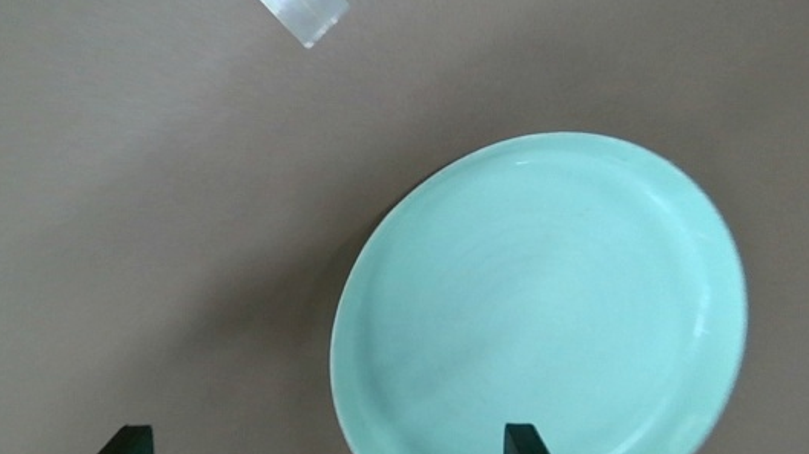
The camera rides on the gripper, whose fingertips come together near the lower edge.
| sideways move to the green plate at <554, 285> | Right by 89 mm. |
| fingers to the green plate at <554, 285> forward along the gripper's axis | 88 mm. |
